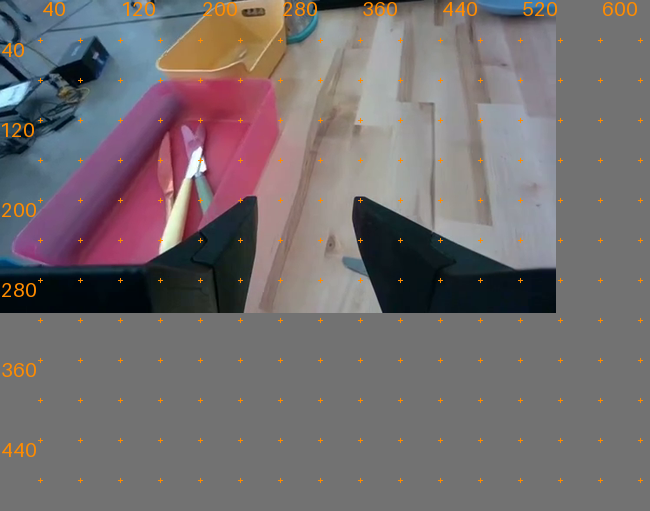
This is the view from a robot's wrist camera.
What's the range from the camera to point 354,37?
about 46.8 cm

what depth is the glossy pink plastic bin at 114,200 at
about 34.7 cm

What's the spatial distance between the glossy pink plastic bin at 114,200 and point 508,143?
about 44.3 cm

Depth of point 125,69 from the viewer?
about 274.2 cm

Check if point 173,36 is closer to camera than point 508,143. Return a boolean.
false

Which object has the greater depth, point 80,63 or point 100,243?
point 80,63

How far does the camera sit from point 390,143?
about 31.1 cm

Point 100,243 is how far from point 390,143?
about 34.5 cm

